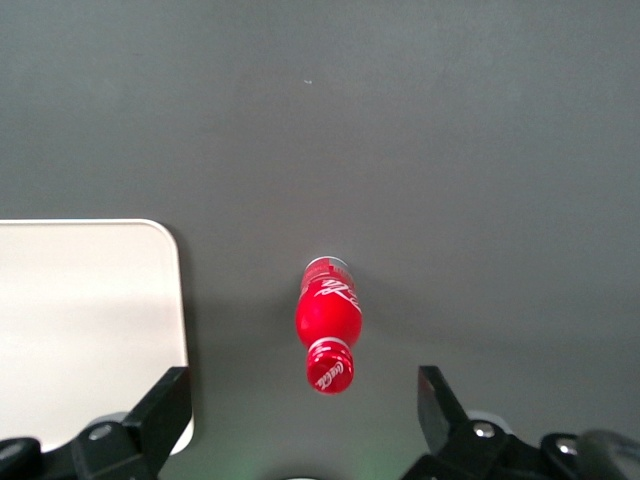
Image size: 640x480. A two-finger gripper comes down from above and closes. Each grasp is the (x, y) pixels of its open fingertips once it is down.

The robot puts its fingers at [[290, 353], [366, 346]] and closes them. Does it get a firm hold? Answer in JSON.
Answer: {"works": true}

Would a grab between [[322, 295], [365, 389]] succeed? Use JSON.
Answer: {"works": true}

